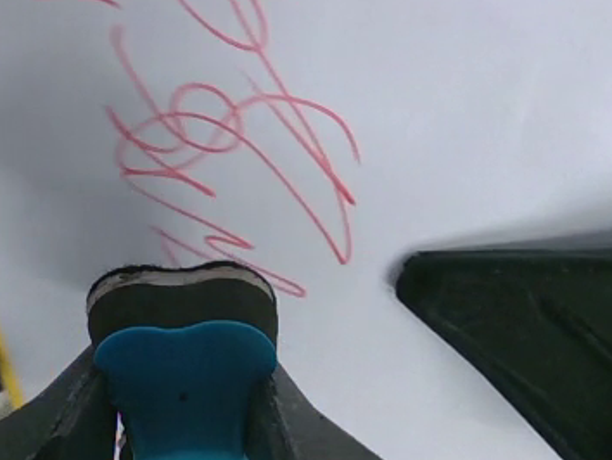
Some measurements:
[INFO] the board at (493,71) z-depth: 6.2 inches
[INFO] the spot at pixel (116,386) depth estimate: 4.9 inches
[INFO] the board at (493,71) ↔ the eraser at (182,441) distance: 4.1 inches
